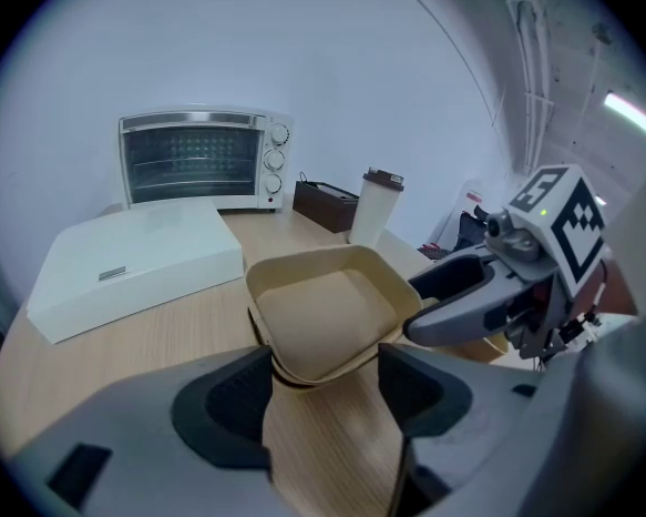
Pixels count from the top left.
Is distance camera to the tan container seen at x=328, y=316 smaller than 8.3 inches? yes
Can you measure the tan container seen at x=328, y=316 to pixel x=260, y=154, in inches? 16.2 inches
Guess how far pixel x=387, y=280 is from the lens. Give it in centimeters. 15.4 centimeters
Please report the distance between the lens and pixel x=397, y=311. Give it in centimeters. 14.7 centimeters
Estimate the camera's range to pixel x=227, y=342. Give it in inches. 6.4 inches
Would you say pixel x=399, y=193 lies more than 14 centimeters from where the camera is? yes
